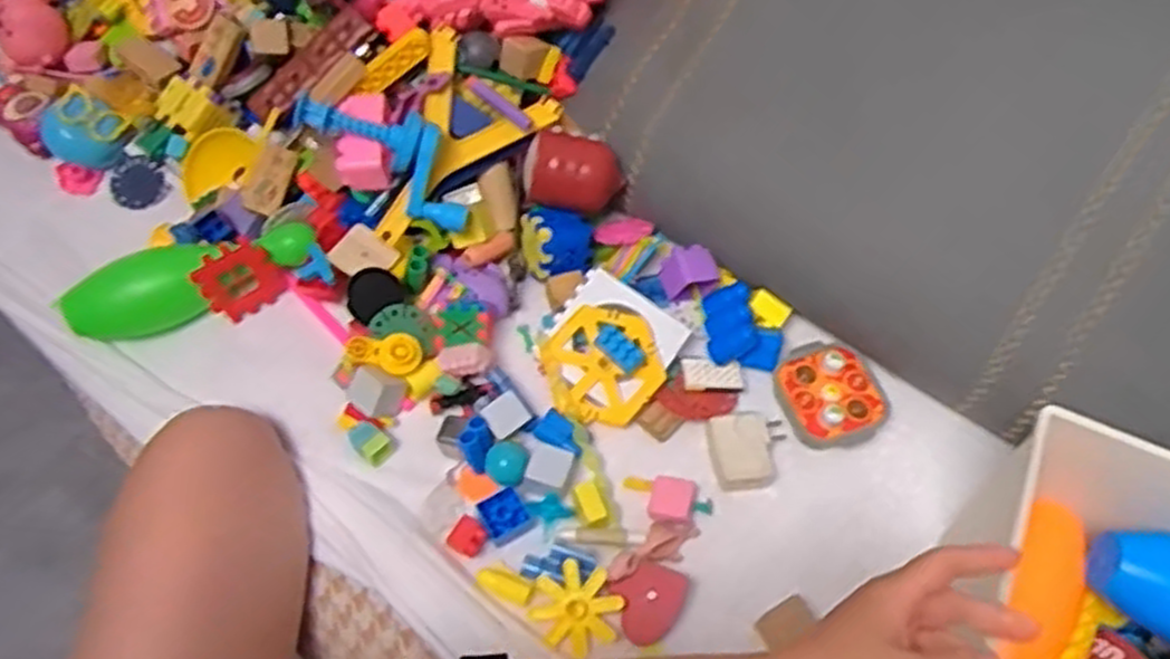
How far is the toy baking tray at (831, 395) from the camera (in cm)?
70.1
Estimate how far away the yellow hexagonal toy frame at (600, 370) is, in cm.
70.0
